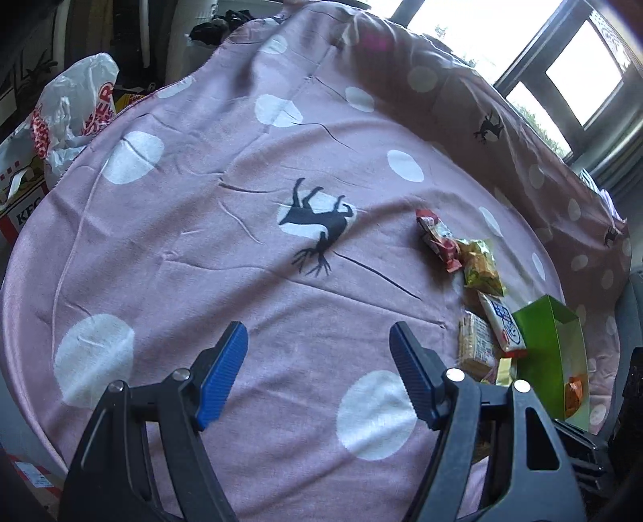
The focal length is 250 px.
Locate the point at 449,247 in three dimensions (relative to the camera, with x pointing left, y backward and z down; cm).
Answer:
(-14.3, -25.1, -1.7)

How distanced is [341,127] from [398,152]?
102 millimetres

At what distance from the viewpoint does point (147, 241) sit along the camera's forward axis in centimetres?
14.2

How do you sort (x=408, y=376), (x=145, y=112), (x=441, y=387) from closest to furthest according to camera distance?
(x=441, y=387)
(x=408, y=376)
(x=145, y=112)

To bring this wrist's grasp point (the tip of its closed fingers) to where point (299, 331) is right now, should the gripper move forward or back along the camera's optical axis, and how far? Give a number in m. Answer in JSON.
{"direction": "forward", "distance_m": 0.034}

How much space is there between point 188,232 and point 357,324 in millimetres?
146

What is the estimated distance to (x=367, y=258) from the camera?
221 mm

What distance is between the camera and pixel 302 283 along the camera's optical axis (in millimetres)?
183

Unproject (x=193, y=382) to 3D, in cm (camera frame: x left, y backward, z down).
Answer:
(4.3, -6.7, 4.0)

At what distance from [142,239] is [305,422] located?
0.17m

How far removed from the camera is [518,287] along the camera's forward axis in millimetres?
318

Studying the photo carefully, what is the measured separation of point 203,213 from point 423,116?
19.81 inches

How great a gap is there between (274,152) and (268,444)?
249mm

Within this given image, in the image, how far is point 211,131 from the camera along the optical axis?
21.2cm

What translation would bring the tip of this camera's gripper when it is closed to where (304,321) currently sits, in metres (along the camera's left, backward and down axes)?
(0.012, -0.039, 0.006)

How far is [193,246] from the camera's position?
15.8cm

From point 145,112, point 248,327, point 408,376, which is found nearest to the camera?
point 408,376

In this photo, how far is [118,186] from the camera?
147mm

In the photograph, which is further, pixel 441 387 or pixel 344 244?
pixel 344 244

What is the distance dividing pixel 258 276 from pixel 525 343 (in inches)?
12.98

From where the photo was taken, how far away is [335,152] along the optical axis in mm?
279

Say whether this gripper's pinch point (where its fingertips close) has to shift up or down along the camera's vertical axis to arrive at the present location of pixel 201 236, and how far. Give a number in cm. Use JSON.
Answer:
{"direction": "up", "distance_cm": 5.4}

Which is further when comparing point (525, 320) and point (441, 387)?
point (525, 320)

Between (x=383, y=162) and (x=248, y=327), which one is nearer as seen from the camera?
(x=248, y=327)

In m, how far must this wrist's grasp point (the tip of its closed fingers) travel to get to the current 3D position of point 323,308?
0.05

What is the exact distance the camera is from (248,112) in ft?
0.80

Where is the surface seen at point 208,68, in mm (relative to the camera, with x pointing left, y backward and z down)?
(189, -281, -321)
